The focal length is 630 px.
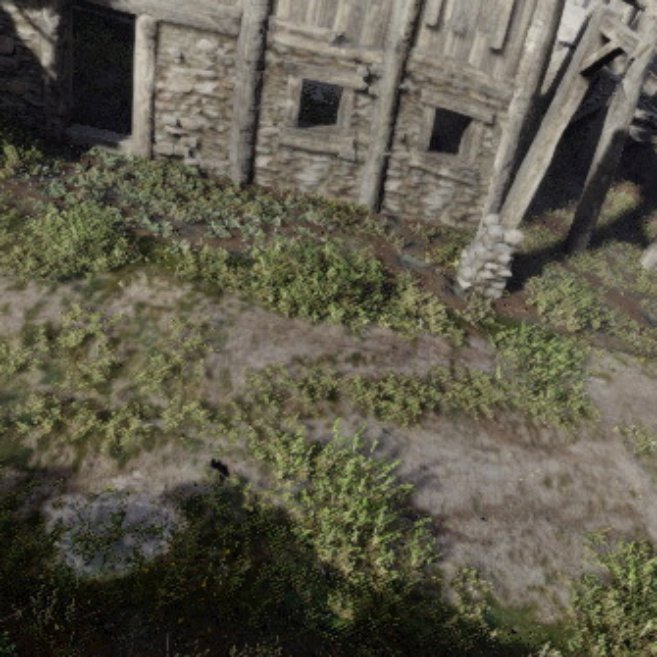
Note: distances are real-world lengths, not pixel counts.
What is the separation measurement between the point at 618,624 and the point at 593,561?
0.68m

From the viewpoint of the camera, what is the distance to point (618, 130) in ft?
36.3

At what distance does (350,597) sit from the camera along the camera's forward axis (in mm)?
6100

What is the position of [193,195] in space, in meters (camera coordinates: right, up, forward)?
(-2.29, 2.35, 10.68)

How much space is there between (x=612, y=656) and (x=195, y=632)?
400 centimetres

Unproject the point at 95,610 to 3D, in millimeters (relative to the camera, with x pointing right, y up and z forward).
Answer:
(-1878, -2240, 5600)

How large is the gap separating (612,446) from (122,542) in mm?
6135

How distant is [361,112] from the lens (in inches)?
425

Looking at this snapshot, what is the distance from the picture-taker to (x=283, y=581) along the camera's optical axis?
6.04 meters

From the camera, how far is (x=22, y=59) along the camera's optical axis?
1010cm

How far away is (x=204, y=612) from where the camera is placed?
573 centimetres

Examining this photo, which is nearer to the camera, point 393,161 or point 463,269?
point 463,269

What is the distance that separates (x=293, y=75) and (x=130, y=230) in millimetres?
3783

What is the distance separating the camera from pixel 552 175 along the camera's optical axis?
637 inches

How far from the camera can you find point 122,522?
19.7ft

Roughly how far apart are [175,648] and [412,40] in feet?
30.1

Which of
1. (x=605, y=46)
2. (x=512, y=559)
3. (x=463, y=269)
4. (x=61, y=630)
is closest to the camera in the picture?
(x=61, y=630)

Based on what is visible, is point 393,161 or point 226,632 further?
point 393,161

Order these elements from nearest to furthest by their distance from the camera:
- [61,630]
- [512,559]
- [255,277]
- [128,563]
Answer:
[61,630] < [128,563] < [512,559] < [255,277]

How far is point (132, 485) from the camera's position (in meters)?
6.28

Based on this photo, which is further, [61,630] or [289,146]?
[289,146]

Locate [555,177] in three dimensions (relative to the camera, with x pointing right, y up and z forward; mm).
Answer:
(6178, 4140, 16244)

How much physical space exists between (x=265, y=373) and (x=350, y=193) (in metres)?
5.09
